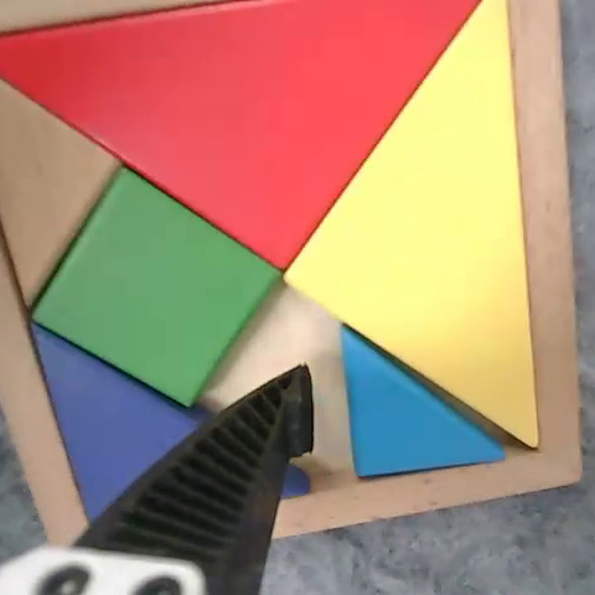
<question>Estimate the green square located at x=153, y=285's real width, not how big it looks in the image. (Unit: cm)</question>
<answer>Approx. 3.9 cm</answer>
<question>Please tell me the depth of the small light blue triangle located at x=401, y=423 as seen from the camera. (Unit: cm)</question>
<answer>Approx. 12.9 cm</answer>
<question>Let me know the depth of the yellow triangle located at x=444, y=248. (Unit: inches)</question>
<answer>Approx. 4.9 in</answer>
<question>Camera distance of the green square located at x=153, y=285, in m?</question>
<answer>Approx. 0.121 m</answer>
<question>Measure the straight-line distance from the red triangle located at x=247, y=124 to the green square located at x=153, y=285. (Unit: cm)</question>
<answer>Approx. 4.0 cm</answer>
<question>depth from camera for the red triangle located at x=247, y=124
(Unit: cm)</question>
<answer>Approx. 11.7 cm</answer>
